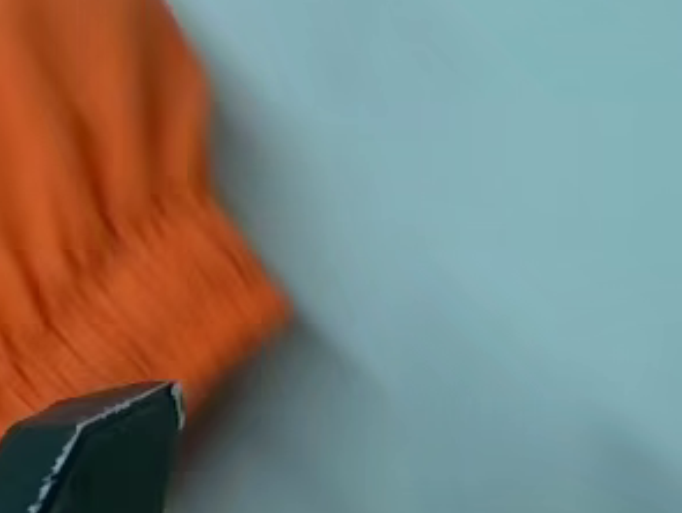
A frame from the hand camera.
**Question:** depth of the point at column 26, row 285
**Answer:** In camera coordinates, the point at column 26, row 285 has a depth of 15.4 cm.

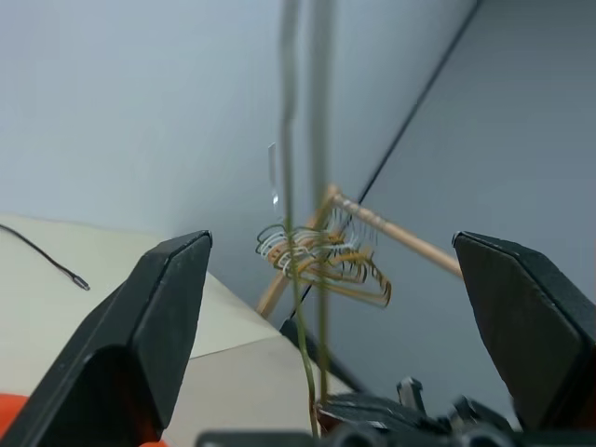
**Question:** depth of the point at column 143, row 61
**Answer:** In camera coordinates, the point at column 143, row 61 has a depth of 60.8 cm.

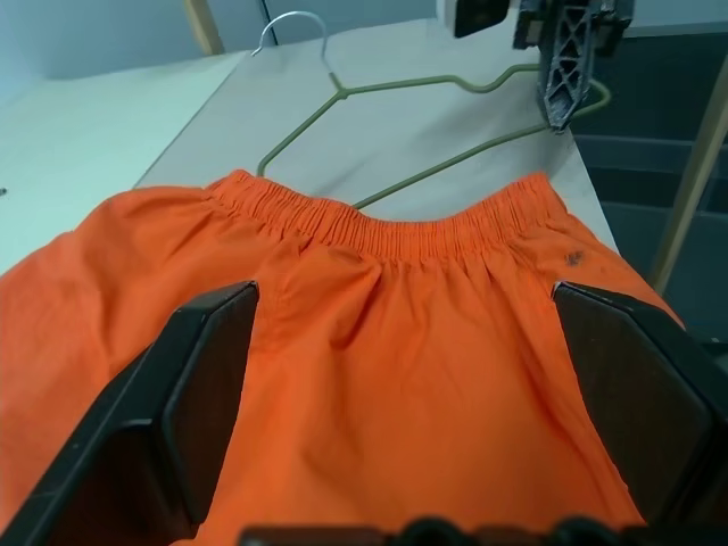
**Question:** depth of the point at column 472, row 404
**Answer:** In camera coordinates, the point at column 472, row 404 has a depth of 17.8 cm.

